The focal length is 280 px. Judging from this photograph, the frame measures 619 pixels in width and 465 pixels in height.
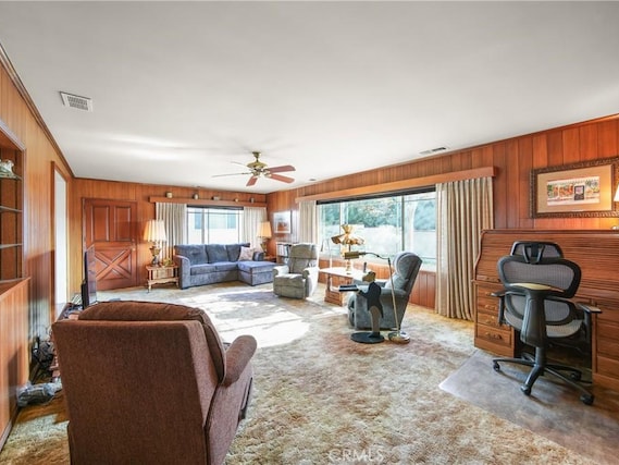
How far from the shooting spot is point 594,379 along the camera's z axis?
2342mm

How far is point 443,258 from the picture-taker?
4230 millimetres

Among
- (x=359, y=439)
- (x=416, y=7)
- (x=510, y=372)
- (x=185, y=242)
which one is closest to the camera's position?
(x=416, y=7)

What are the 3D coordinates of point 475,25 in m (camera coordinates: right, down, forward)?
(0.94, -1.17, 1.61)

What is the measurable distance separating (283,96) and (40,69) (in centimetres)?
173

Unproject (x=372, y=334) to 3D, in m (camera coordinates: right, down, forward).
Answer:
(0.73, 1.19, 3.28)

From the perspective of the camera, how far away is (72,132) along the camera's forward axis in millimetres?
3193

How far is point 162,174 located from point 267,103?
398 cm

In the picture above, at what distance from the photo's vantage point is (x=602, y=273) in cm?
238

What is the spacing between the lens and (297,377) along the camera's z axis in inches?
96.2

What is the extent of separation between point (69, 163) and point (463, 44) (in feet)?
19.1

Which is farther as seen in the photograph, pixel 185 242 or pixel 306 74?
pixel 185 242

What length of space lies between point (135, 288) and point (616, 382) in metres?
7.45

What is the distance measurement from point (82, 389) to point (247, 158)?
3620 mm

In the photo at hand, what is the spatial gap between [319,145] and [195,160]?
2.10 meters

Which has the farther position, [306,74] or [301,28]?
[306,74]

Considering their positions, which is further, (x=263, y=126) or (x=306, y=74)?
(x=263, y=126)

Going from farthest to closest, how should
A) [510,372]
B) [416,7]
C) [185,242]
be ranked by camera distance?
[185,242] > [510,372] > [416,7]

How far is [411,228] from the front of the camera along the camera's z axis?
16.2ft

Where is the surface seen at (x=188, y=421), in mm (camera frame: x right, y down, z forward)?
(-537, 838, 1231)

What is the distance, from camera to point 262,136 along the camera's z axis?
3.40m

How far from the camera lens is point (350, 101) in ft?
8.31

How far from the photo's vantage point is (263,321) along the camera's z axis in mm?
3884
